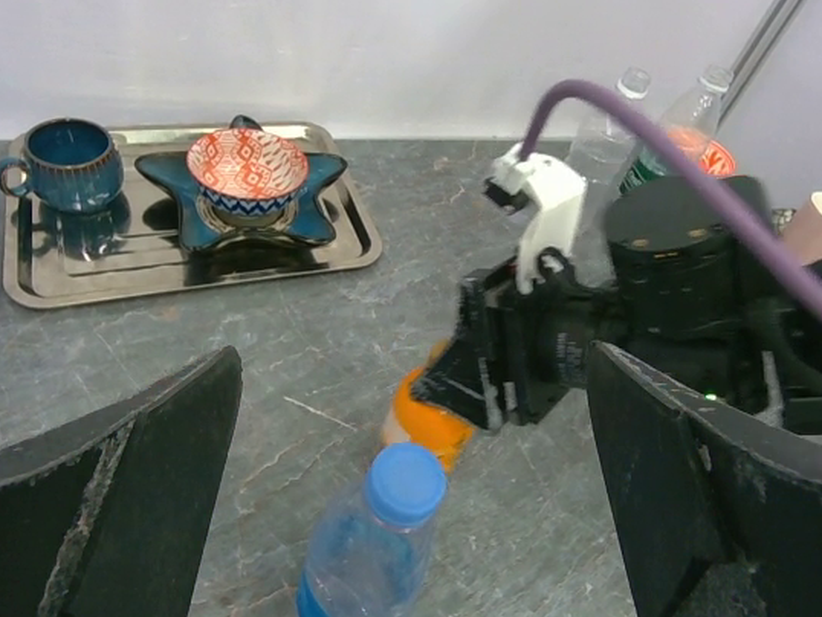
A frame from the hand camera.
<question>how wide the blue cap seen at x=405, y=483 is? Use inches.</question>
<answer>Approximately 1.4 inches.</answer>
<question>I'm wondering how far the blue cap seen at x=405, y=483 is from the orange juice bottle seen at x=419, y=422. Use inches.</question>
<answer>Approximately 6.8 inches.</answer>
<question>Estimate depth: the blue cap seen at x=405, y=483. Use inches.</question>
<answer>Approximately 9.6 inches.</answer>
